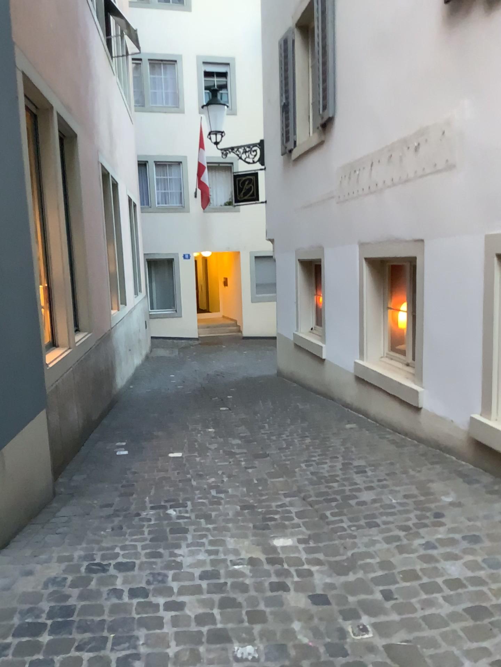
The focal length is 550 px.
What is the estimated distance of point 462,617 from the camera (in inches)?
81.8

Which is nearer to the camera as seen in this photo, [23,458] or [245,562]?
[245,562]

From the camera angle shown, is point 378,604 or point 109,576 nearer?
point 378,604

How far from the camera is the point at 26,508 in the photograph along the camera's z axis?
2.91 metres

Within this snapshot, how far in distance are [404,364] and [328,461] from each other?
1194 mm

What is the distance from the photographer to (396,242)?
472 centimetres

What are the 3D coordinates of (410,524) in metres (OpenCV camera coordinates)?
(0.83, 1.02, 2.85)

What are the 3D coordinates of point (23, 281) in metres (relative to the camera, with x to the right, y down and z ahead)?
(-1.28, -0.25, 3.13)

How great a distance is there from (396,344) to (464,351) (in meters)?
1.12

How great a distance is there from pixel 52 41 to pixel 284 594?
4808 mm

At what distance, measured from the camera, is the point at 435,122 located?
390 cm

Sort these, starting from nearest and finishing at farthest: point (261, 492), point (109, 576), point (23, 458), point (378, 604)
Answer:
point (378, 604) < point (109, 576) < point (23, 458) < point (261, 492)

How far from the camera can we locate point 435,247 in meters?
4.00

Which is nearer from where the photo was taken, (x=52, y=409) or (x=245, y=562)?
(x=245, y=562)

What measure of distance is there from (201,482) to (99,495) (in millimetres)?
663

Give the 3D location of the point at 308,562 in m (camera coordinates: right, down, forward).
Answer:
(0.27, 1.07, 2.51)

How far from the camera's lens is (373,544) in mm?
2664

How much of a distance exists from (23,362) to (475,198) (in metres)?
2.89

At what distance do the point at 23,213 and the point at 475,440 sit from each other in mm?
3163

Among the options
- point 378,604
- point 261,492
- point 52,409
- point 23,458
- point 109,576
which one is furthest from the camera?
point 52,409

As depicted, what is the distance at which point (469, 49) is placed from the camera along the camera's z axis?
135 inches

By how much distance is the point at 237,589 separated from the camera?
2.28m

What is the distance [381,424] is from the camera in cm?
496
